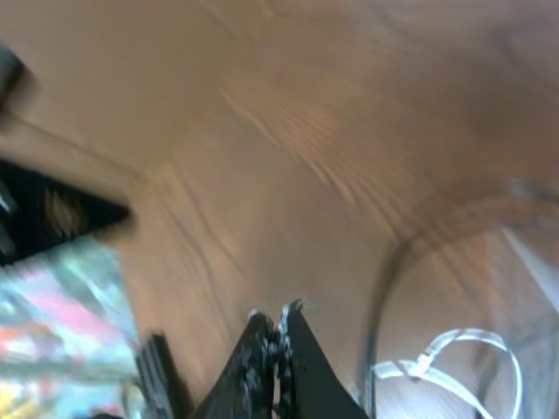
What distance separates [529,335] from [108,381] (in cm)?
124.5

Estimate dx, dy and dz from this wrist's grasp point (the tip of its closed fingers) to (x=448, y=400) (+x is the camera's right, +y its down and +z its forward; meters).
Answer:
(0.152, 0.134, 0.240)

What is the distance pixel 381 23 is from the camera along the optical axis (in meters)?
0.553

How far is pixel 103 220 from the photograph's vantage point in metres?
0.209

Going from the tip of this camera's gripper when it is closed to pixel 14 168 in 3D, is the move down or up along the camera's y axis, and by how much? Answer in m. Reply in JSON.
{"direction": "up", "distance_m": 0.055}

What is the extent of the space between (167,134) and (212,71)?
17.4 cm

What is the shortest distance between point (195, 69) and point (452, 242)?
0.648 m

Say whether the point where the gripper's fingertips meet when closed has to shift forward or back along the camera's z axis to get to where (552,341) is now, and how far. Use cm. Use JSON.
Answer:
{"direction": "forward", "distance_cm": 20.7}

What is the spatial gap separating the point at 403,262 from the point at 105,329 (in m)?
0.978

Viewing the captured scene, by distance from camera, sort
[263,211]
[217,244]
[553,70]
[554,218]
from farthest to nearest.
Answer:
[217,244], [263,211], [553,70], [554,218]

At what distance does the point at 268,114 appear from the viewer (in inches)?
26.25

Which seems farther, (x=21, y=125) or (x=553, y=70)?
(x=21, y=125)

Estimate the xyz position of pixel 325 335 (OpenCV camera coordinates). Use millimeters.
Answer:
(53, 146, 439)

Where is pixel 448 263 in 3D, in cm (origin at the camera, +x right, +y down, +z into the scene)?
(16.5, 5.3, 37.5)

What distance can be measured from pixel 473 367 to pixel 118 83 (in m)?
0.758

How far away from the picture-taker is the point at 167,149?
873 mm

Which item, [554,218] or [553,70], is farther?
[553,70]

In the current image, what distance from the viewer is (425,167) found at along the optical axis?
428 millimetres

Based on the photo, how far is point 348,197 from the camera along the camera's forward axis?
1.594 ft

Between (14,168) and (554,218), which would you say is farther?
(554,218)

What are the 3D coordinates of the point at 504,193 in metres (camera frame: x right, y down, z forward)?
(0.213, -0.015, 0.362)

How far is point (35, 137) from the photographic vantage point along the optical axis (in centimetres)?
73.1

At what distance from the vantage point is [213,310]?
1.932 feet

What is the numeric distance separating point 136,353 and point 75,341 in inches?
21.14

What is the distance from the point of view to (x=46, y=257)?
0.642ft

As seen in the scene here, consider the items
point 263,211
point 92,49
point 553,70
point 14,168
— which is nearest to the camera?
point 14,168

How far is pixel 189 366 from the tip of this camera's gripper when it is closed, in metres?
0.548
